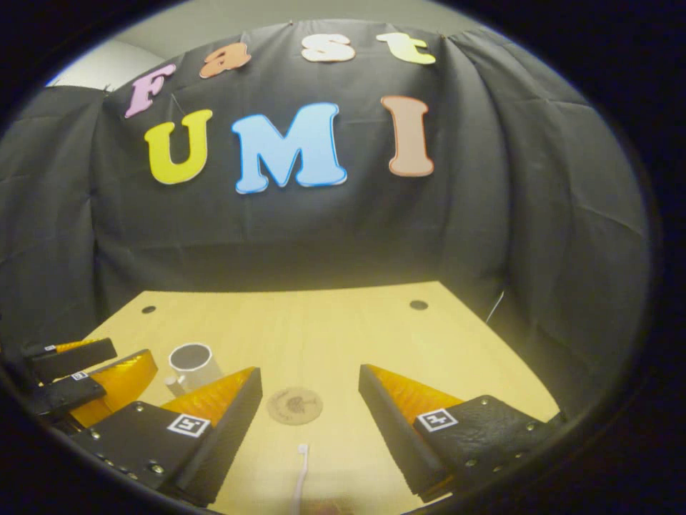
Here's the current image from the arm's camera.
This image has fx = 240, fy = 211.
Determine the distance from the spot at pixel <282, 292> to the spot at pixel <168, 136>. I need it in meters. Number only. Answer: 0.807
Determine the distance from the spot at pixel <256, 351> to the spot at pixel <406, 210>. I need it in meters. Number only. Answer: 0.593
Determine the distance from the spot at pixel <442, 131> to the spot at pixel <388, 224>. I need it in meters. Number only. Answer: 0.407
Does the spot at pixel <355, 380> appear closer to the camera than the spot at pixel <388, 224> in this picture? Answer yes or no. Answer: Yes
